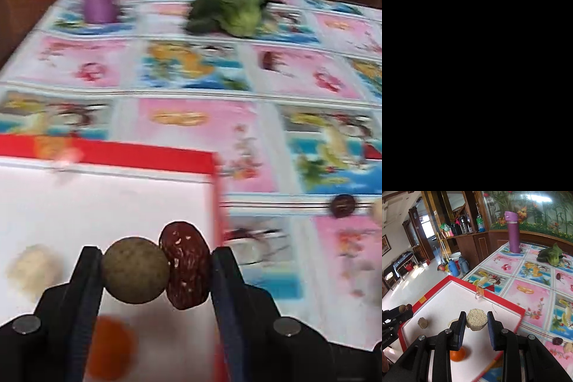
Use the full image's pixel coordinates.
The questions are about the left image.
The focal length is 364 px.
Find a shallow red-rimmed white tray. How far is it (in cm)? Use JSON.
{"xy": [64, 152], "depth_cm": 26.1}
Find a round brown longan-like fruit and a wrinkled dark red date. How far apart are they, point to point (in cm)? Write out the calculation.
Round brown longan-like fruit: at (134, 269), depth ≈ 11.0 cm
Wrinkled dark red date: at (184, 272), depth ≈ 11.7 cm
Gap across the image ≈ 1.7 cm
Depth gap = 11.7 - 11.0 = 0.7 cm
Distance = √(gap across the image² + depth gap²) = √(1.7² + 0.7²) = 1.8 cm
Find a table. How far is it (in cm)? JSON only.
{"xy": [346, 78], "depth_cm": 42.1}
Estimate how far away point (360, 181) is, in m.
0.288
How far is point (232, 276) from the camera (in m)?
0.097
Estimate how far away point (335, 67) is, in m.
0.440
